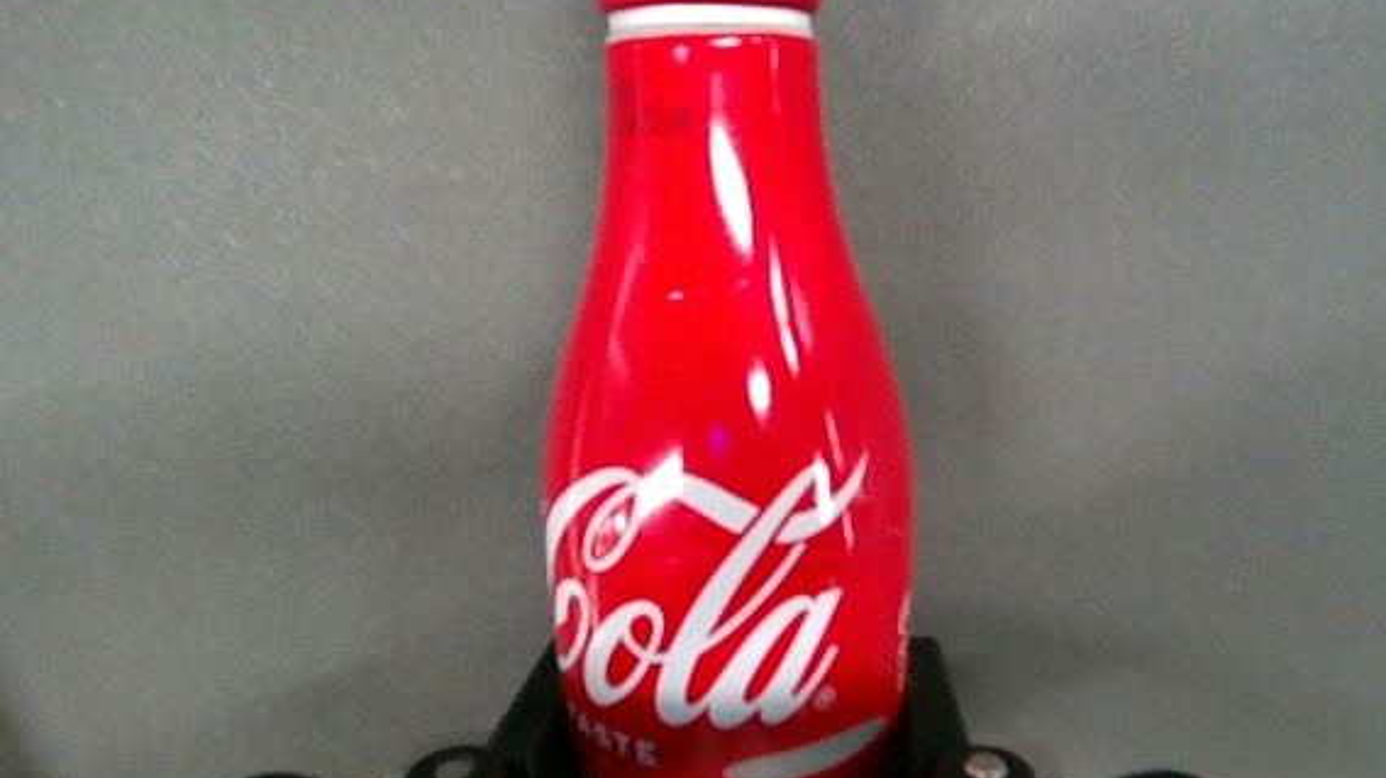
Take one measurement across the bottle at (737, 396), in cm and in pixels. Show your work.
Physical size ≈ 4.2 cm
Edges: (555, 396), (896, 396)
Size in pixels = 896 − 555 = 341 px
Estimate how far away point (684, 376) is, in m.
0.10
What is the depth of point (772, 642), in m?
0.11
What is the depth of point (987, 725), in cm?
17.1
